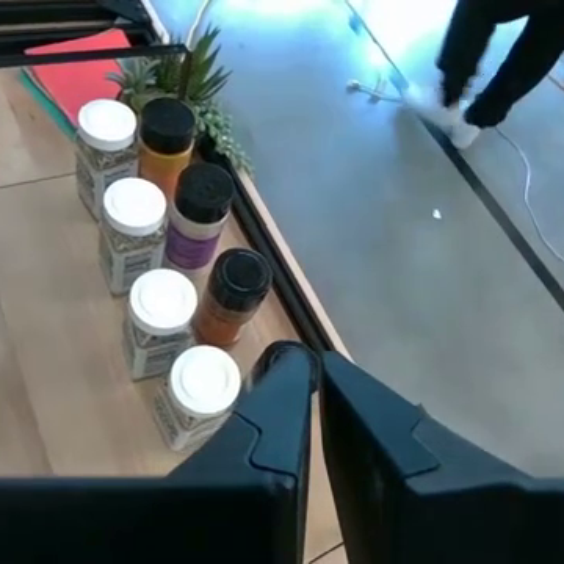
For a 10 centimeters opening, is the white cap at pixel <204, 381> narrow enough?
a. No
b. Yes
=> b
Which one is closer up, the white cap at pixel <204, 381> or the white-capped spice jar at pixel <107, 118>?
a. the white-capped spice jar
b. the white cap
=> b
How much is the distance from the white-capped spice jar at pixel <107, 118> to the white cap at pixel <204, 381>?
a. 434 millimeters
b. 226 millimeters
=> b
